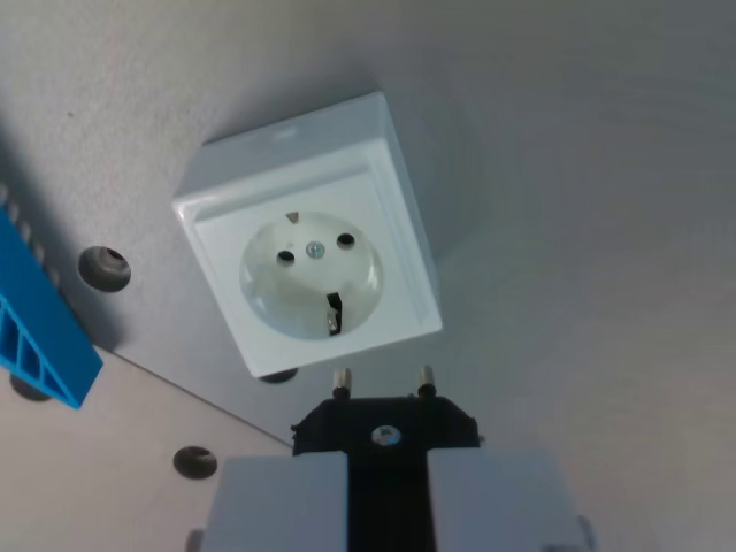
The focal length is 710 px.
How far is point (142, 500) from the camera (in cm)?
29.9
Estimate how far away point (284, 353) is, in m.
0.21
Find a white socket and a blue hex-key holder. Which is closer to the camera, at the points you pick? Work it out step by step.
White socket: pixel (297, 212), depth ≈ 19.0 cm
Blue hex-key holder: pixel (47, 350), depth ≈ 23.0 cm
Depths: 19.0 < 23.0
Closer: white socket
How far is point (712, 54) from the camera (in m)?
0.22
